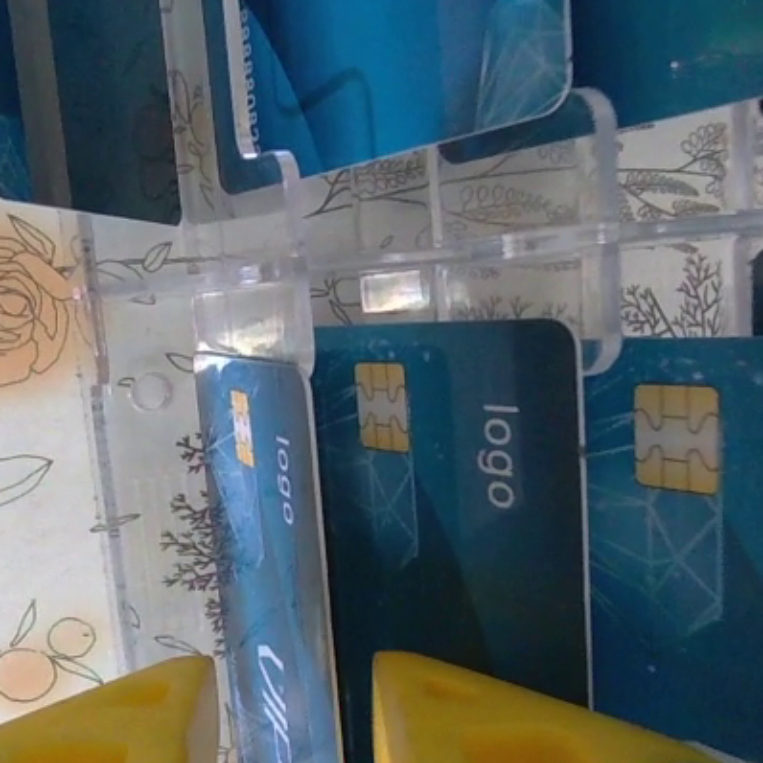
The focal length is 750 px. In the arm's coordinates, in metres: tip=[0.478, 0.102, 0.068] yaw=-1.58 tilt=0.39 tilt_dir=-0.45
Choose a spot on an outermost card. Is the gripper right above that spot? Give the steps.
Outermost card: at (273, 673)
Spot straight below the gripper: (288, 667)
Error right in the image ≈ -0.001 m
Error up in the image ≈ -0.006 m
Image right, in the arm's axes = (cos(yaw), sin(yaw)) = (cos(-1.58), sin(-1.58)) = (-0.009, -1.000)
Image up, in the arm's axes = (-sin(yaw), cos(yaw)) = (1.000, -0.009)
Move = error right · image right + error up · image up = -0.001 · (-0.009, -1.000) + (-0.006) · (1.000, -0.009) = (-0.006, 0.001) m
Goal = tip + move = (0.478, 0.102) + (-0.006, 0.001) = (0.472, 0.103) m
Length of the move = √((-0.006)² + 0.001²) = 0.006 m
Lined up (within 0.02 m)? 0.006 < 0.02, so yes
